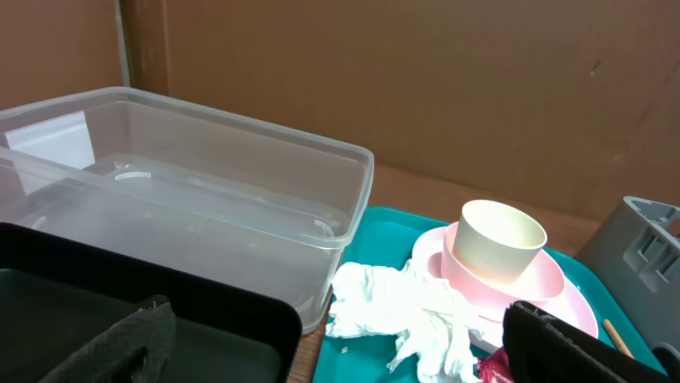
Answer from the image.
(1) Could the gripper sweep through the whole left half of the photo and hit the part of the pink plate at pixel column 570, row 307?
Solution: no
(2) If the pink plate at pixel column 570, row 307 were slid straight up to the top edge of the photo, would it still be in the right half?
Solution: yes
